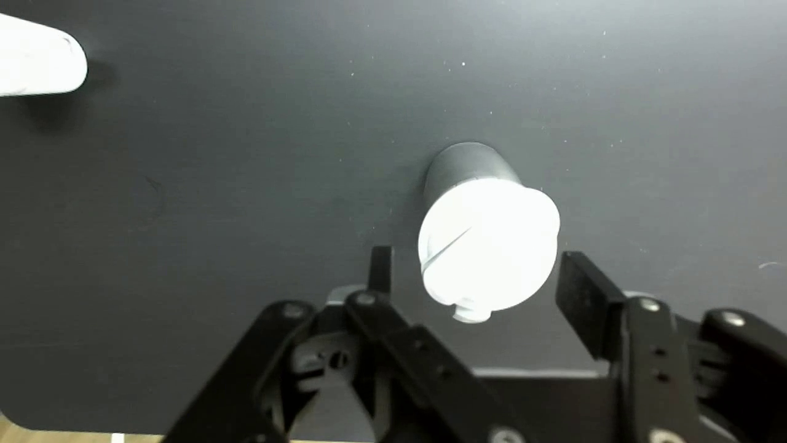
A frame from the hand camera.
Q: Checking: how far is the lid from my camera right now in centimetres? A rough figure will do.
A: roughly 29 centimeters
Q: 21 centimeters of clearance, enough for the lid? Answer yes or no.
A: yes
